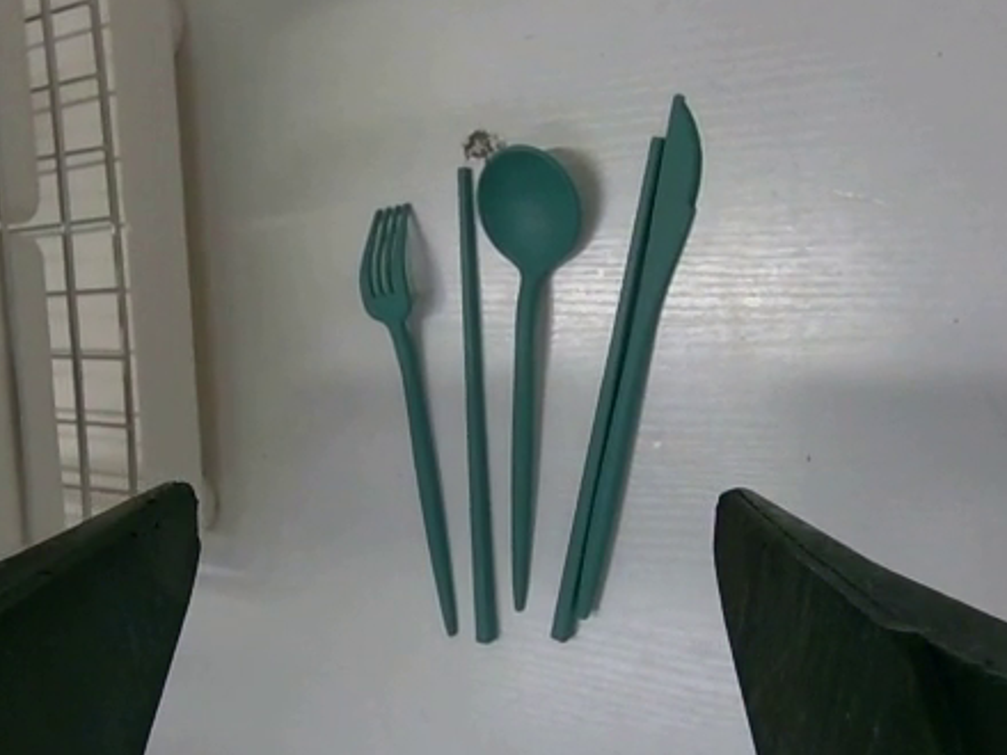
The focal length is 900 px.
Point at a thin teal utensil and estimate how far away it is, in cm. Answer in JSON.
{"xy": [678, 181], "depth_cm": 30.3}
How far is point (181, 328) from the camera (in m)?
0.408
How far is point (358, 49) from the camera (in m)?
0.367
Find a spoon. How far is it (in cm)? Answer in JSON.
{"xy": [529, 209], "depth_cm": 32.1}
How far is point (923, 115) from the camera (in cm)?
26.3
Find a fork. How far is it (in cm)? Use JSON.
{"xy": [383, 261], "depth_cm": 36.1}
